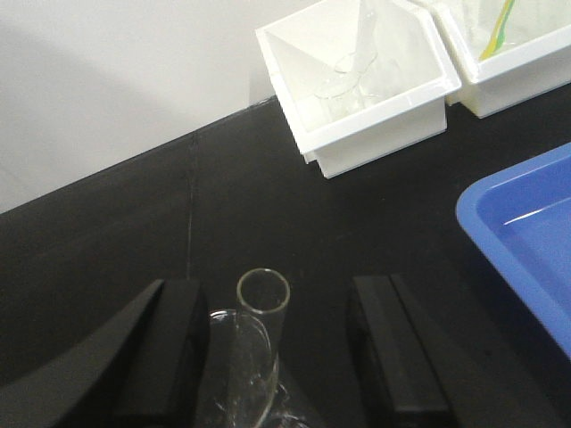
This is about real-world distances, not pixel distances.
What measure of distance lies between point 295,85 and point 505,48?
233 mm

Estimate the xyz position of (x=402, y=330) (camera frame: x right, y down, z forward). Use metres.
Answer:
(0.027, 0.027, 0.091)

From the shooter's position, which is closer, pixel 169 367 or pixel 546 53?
pixel 169 367

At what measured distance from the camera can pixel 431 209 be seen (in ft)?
1.189

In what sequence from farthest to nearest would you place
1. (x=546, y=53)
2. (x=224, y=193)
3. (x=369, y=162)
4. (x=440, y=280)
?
(x=224, y=193), (x=369, y=162), (x=546, y=53), (x=440, y=280)

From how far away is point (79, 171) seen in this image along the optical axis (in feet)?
2.337

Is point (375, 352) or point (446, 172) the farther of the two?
point (446, 172)

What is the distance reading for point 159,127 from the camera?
685 mm

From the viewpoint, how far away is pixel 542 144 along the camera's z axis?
370 mm

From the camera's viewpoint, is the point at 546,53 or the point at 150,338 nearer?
the point at 150,338

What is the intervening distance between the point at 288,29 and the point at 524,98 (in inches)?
11.39

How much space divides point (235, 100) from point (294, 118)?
0.933 feet

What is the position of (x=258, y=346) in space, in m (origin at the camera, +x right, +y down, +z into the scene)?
(-0.005, 0.060, 0.177)

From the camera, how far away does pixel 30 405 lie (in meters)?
0.065

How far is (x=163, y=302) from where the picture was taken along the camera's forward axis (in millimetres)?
104

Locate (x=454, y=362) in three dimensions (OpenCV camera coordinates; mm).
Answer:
(34, 30, 80)

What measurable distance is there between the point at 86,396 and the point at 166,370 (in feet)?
0.056

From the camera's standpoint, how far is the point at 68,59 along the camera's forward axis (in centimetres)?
61.4

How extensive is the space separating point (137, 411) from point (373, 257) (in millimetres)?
293

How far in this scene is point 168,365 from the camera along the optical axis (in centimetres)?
8.4

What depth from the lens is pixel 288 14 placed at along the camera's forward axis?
2.005 feet

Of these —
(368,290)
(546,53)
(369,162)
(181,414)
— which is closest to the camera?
(181,414)

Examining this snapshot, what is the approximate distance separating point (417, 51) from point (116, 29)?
0.402 m
